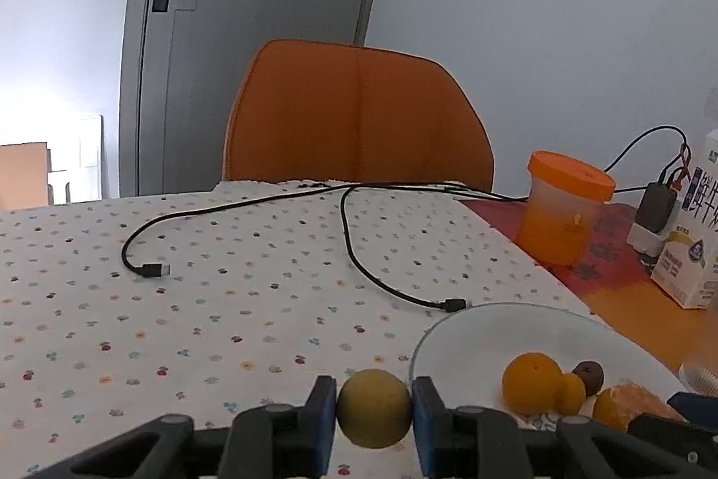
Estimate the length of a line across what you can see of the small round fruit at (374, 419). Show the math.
True size ≈ 2.3 cm
Endpoints: (374, 369), (374, 448)
Apparent size = 448 - 369 = 79 px
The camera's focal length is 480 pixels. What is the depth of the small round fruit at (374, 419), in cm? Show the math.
Distance from the camera = focal length * true size / apparent size = 480 * 2.3 / 79 = 14.0 cm
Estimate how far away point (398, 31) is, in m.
1.478
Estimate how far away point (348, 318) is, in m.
0.344
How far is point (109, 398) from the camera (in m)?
0.233
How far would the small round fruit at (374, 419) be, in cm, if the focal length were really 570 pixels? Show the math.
Distance from the camera = focal length * true size / apparent size = 570 * 2.3 / 79 = 16.6 cm
